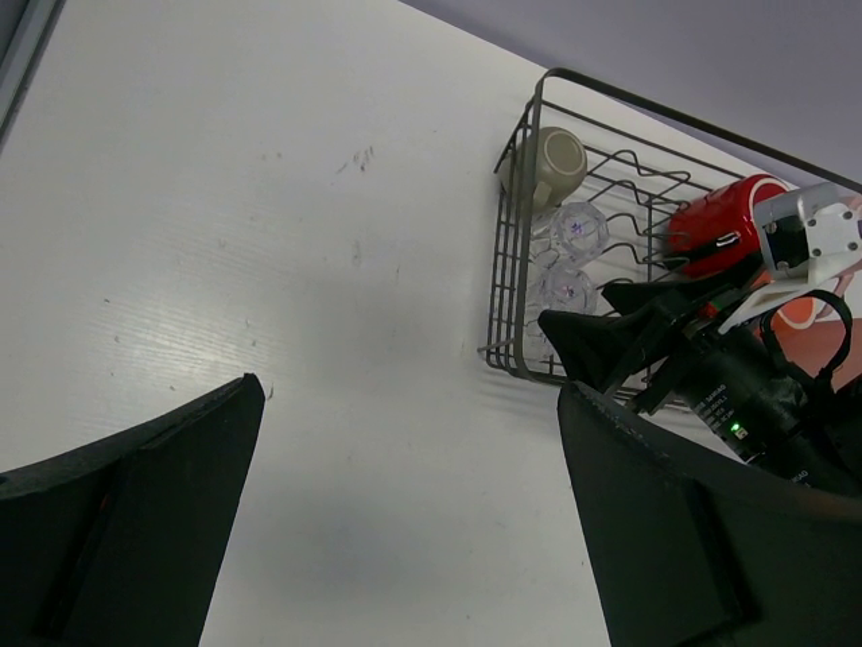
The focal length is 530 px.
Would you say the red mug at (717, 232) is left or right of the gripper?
right
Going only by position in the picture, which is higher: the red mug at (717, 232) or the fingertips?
the red mug at (717, 232)
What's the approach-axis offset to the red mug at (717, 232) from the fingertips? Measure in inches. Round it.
12 inches
